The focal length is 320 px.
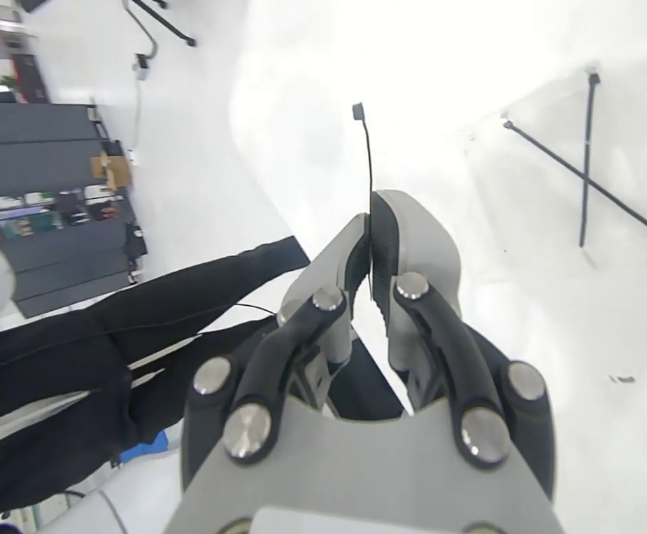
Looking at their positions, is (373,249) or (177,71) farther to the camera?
(177,71)

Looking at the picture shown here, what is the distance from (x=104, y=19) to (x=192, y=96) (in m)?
1.85

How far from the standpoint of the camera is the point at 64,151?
3.88 metres

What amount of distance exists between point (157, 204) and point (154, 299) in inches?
124.22

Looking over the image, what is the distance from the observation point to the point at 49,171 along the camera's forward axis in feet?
12.45

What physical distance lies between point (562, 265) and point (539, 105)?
0.10m

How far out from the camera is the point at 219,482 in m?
0.06

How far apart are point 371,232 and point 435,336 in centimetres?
5.0

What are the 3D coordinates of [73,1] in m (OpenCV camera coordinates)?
(-2.695, -2.894, 3.329)

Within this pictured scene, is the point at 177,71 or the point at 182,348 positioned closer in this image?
the point at 182,348

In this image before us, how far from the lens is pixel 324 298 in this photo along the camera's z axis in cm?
8.8

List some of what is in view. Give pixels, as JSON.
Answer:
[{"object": "zip tie", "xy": [368, 151]}]

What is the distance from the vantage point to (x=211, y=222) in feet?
8.58

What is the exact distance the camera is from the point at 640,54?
0.11m

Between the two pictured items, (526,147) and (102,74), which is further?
(102,74)

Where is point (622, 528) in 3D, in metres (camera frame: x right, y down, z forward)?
(0.186, 0.160, 0.199)

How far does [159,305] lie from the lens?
860 millimetres

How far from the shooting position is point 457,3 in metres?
0.16
